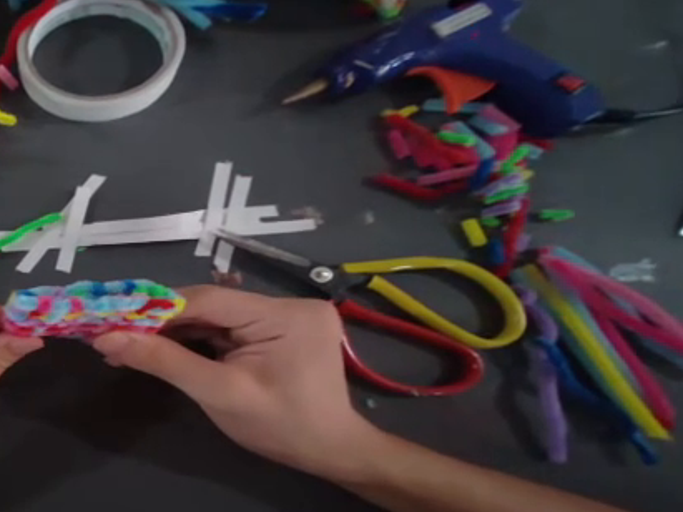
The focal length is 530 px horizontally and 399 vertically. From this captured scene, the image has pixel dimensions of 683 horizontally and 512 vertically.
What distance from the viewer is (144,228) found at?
0.292 m

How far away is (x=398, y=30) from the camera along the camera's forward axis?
0.354m

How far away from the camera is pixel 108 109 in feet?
0.989

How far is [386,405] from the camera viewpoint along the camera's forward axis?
12.70 inches

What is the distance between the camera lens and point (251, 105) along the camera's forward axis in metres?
0.344

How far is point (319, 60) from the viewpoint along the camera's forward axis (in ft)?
1.197

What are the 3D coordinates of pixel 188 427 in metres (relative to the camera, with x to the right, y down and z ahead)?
(-0.064, 0.117, 0.274)

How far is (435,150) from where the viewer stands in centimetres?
36.4

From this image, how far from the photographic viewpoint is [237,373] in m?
0.224

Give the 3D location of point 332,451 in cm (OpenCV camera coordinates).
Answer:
(0.3, 10.7, 24.1)

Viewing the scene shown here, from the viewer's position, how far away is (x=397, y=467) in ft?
0.829

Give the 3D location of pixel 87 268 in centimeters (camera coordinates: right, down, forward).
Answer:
(-12.1, 0.2, 27.7)
